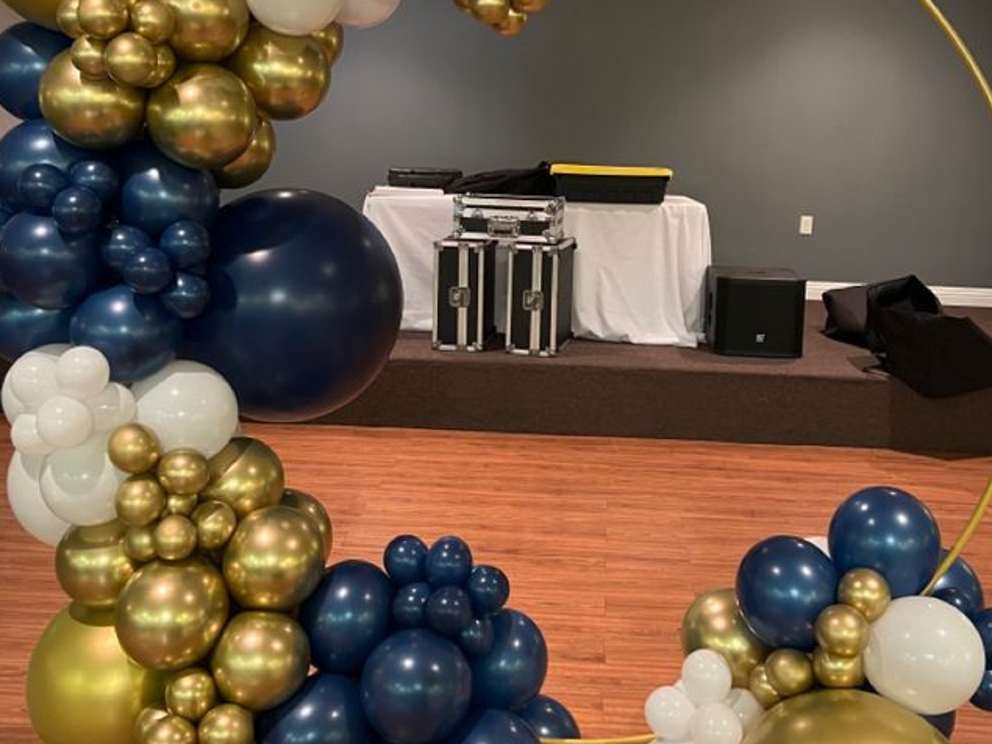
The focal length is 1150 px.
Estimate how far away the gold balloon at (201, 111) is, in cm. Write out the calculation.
Endpoints: (145, 117), (257, 117)
Real size ≈ 17.5 cm
Apparent size = 257 − 145 = 112 px
Depth = focal length × real size / apparent size = 1150 × 17.5 / 112 = 179.7 cm
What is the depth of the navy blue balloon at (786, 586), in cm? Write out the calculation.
Endpoints: (786, 535), (786, 649)
Real size ≈ 18.1 cm
Apparent size = 649 − 535 = 114 px
Depth = focal length × real size / apparent size = 1150 × 18.1 / 114 = 182.6 cm
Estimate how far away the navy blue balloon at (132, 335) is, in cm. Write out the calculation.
Endpoints: (88, 296), (167, 364)
Real size ≈ 16.4 cm
Apparent size = √((167 − 88)² + (364 − 296)²) = 104 px
Depth = focal length × real size / apparent size = 1150 × 16.4 / 104 = 181.3 cm
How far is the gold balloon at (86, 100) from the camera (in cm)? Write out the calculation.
Endpoints: (42, 77), (137, 135)
Real size ≈ 17.2 cm
Apparent size = √((137 − 42)² + (135 − 77)²) = 111 px
Depth = focal length × real size / apparent size = 1150 × 17.2 / 111 = 178.2 cm
